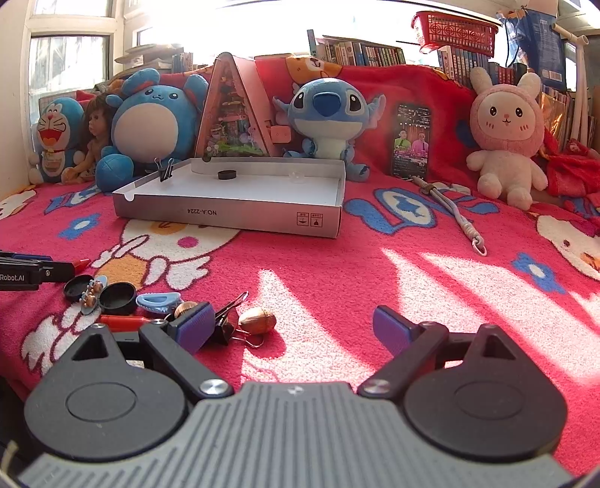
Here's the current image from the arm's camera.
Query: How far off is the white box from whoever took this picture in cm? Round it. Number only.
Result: 29
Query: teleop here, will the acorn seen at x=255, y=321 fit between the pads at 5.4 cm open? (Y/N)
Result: Y
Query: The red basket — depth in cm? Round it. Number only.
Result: 44
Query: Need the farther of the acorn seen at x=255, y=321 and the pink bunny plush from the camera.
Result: pink bunny plush
